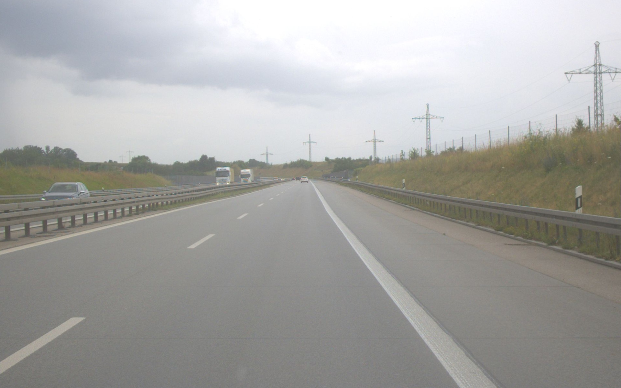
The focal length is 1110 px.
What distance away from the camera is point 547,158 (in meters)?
41.6

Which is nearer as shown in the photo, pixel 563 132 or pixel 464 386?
pixel 464 386

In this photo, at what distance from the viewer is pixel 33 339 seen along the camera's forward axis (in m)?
10.4

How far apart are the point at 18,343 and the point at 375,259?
1114 cm

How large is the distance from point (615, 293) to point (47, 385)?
9.07 m

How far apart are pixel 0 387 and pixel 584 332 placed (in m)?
5.88

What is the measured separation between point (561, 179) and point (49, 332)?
2751 centimetres

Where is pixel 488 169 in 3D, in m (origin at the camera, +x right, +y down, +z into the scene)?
(8.96, -1.00, 55.27)

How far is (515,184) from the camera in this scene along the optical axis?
137ft

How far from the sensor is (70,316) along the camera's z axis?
39.5ft

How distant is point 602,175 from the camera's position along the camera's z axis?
31819 mm

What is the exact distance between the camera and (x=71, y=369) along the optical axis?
886 cm

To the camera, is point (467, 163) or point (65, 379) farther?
point (467, 163)

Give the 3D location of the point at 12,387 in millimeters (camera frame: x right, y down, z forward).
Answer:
(-2146, 1419, 8029)

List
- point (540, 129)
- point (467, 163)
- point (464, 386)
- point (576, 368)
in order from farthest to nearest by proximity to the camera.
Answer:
point (467, 163) → point (540, 129) → point (576, 368) → point (464, 386)

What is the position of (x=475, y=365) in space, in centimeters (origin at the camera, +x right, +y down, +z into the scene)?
(136, 142, 902)

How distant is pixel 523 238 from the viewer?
27.6m

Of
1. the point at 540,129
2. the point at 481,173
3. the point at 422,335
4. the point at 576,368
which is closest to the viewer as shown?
the point at 576,368

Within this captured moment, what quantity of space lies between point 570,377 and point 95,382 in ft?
11.9

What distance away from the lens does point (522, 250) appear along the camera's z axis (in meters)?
23.3

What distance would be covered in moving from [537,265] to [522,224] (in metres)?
11.4

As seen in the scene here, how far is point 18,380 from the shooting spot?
8284 millimetres

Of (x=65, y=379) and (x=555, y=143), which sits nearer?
(x=65, y=379)
